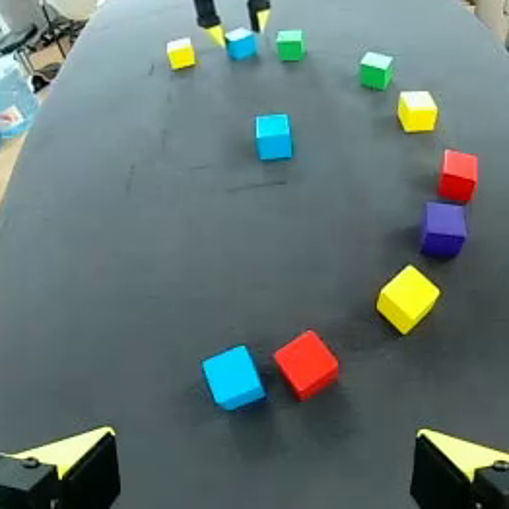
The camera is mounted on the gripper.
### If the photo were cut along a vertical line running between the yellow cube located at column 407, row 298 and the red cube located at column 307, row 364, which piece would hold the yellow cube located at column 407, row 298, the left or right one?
Right.

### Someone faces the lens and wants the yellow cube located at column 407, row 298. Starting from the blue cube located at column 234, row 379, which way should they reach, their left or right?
Left.

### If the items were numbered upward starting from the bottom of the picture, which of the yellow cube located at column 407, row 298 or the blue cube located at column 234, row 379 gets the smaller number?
The blue cube.

